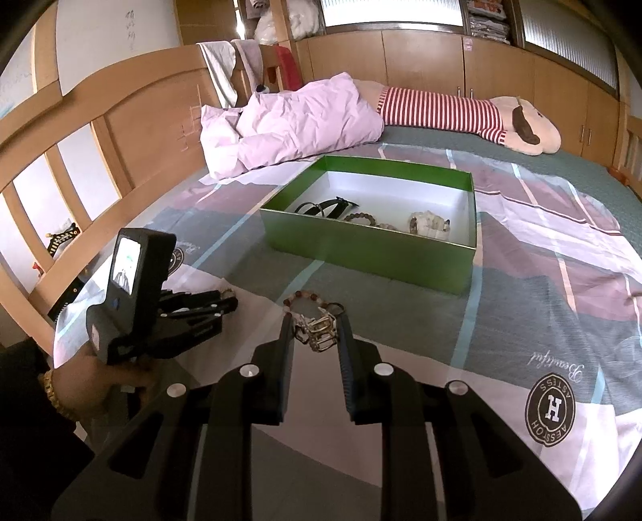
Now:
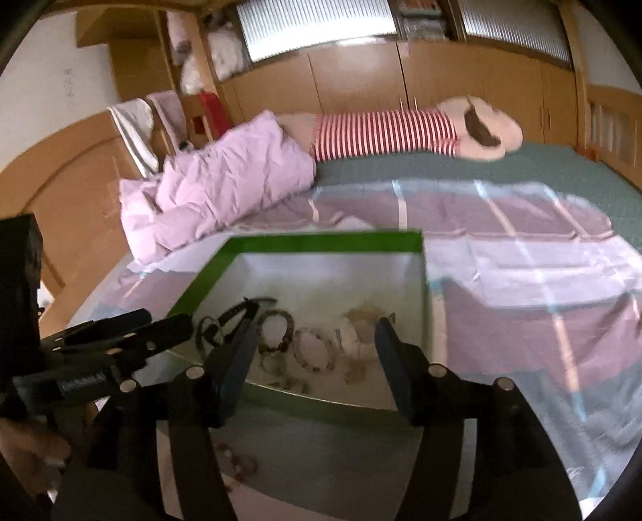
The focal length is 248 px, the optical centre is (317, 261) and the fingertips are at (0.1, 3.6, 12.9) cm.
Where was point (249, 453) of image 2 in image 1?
[338, 300]
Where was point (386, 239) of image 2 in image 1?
[443, 174]
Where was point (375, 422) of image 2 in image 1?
[433, 274]
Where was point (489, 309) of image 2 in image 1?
[512, 239]
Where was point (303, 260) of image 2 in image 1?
[378, 182]
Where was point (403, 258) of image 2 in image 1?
[455, 191]
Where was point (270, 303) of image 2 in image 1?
[354, 206]
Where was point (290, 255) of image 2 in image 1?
[368, 176]
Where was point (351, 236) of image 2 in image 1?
[418, 167]
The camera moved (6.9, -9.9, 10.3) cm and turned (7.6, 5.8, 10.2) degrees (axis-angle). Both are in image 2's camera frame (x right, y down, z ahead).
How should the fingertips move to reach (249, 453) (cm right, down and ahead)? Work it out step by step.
Same point in image 1: (338, 300)
Lens distortion: too large to triangulate
Depth by eye ≈ 17.2 cm
Right of the camera ≈ -6.3 cm
Down from the camera ≈ 17.9 cm
From the fingertips = (right, down, depth) - fingertips = (-6.3, 17.9, 17.2) - (0.1, 3.6, 12.9) = (-6.4, 14.3, 4.3) cm
Is that point where the fingertips would close? no
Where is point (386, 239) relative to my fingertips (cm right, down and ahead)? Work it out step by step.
Same point in image 1: (443, 174)
Lens distortion: too large to triangulate
Depth by eye ≈ 28.6 cm
Right of the camera ≈ 8.2 cm
Down from the camera ≈ -2.6 cm
From the fingertips = (right, down, depth) - fingertips = (8.2, -2.6, 28.6) - (0.1, 3.6, 12.9) = (8.1, -6.2, 15.7) cm
Is that point where the fingertips would close? no
